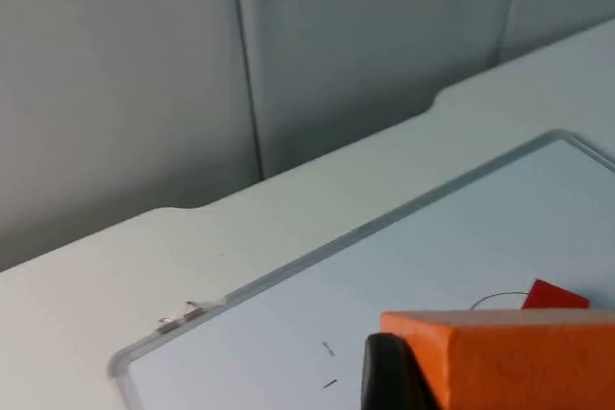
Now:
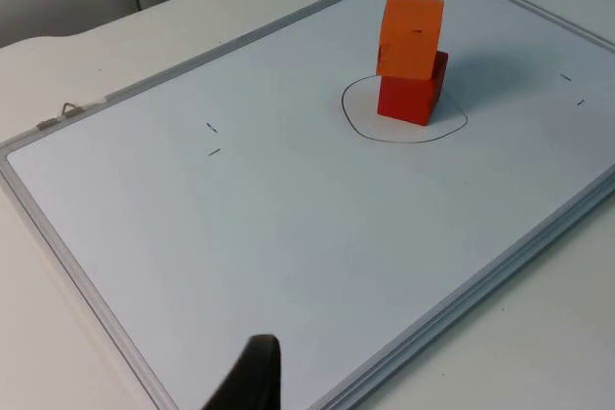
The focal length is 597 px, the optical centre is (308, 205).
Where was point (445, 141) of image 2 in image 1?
hidden
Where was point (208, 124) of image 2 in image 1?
[325, 343]
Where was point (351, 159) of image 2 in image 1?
hidden
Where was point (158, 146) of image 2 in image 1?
[275, 367]
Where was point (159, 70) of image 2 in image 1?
[277, 261]
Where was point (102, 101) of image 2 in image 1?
[223, 301]
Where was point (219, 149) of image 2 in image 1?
[335, 381]
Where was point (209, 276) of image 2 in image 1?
out of view
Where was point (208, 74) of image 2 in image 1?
[326, 274]
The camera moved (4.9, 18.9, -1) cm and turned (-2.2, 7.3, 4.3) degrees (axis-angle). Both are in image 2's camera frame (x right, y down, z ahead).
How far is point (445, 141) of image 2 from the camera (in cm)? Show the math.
Same point in image 1: hidden, so can't triangulate
Estimated depth ≈ 56.0 cm
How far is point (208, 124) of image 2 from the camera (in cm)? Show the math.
Same point in image 1: (325, 343)
Lens distortion: small
Without the rotation = (325, 343) rotated by (2.2, -7.3, -4.3) degrees = (258, 321)
Disparity in y = 321 - 124 = 197 px
Pixels from centre = 321 - 205 = 116 px
Depth = (focal length * move down - pixels from centre * move ahead) / disparity = (597 * 18.9 - 116 * (-1)) / 197 = (11283.3 - (-116)) / 197 = 11399.3 / 197 = 57.9 cm
